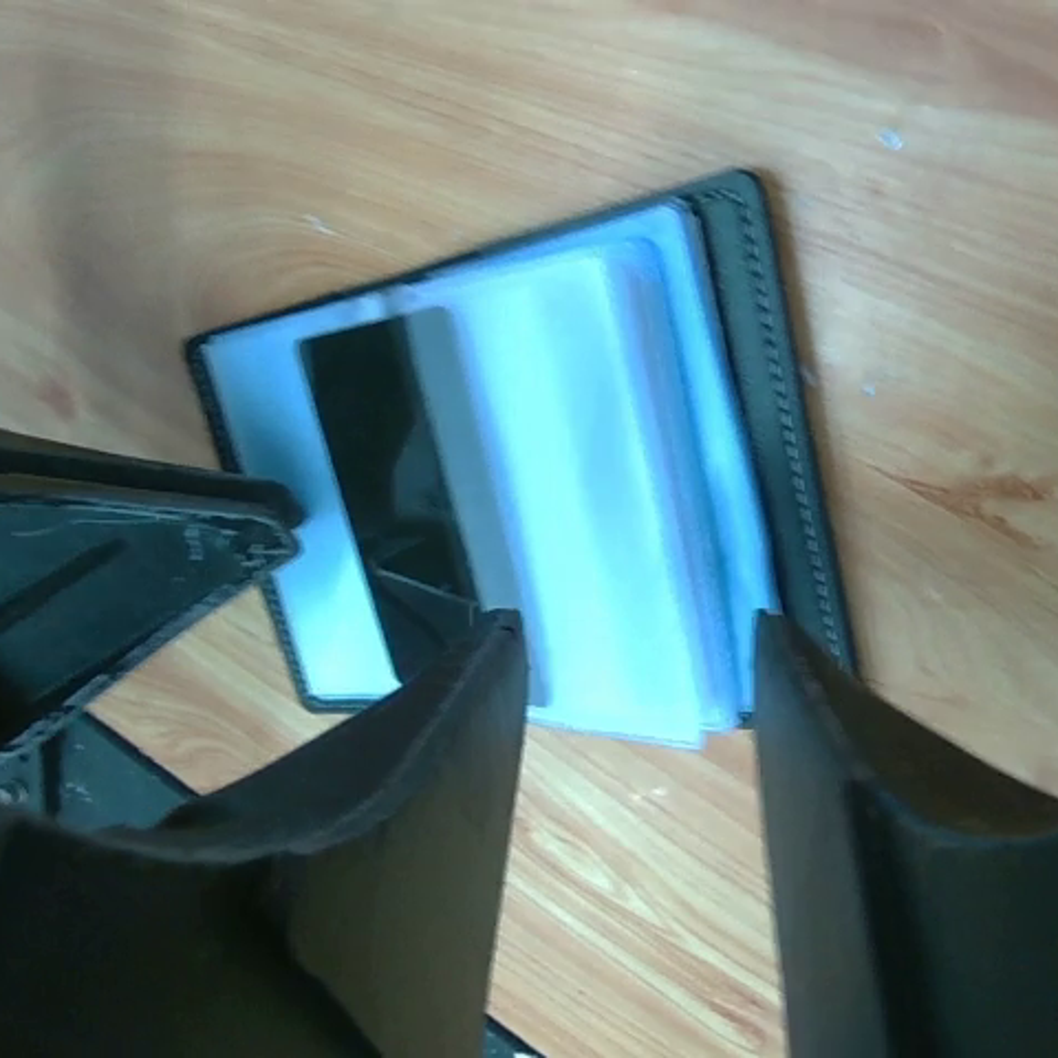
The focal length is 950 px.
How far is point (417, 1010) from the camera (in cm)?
7.6
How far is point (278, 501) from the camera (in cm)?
22.1
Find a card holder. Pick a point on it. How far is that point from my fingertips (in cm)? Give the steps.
Where the fingertips would meet: pixel (598, 638), depth ≈ 14.9 cm
Card holder: pixel (519, 413), depth ≈ 18.1 cm
Ahead = object depth - fingertip depth = 18.1 - 14.9 = 3.2 cm
Right of the fingertips ≈ -1.6 cm
Down from the fingertips ≈ -3.9 cm
Distance = sqrt(ahead^2 + right^2 + down^2) = sqrt(3.2^2 + (-1.6)^2 + (-3.9)^2) = 5.3 cm
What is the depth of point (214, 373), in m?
0.232
